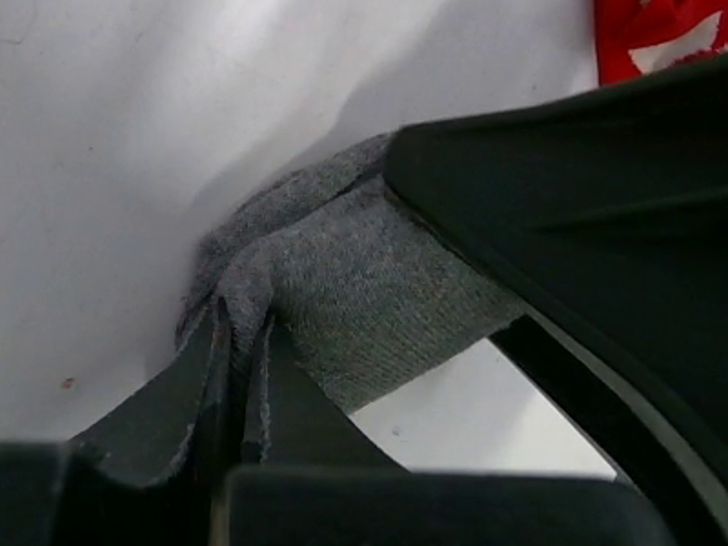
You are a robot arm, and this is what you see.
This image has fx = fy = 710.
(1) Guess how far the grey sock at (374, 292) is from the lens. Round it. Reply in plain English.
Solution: Somewhere near 14 centimetres.
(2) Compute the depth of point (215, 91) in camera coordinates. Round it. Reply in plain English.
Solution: I'd estimate 15 centimetres.
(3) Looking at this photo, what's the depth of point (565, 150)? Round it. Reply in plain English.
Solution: The depth is 13 centimetres.
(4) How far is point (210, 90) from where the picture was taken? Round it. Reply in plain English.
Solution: That's 15 centimetres.
